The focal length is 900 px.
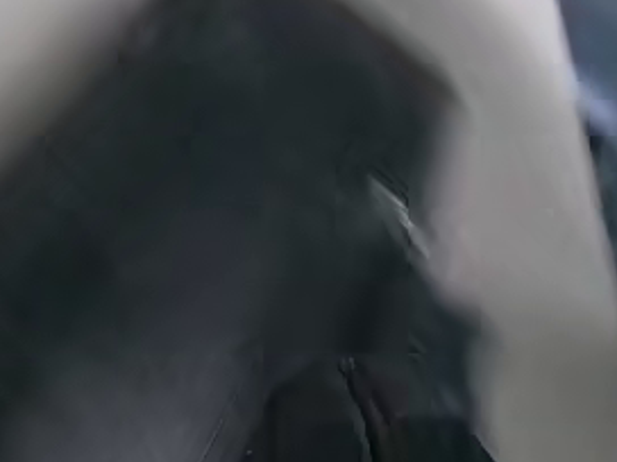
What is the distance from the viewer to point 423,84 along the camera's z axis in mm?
294

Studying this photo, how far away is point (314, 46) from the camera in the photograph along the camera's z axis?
0.873 ft

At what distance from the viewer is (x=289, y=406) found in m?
0.08

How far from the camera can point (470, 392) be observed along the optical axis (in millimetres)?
205

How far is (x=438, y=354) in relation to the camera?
206 mm

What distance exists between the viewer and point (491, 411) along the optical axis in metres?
0.21
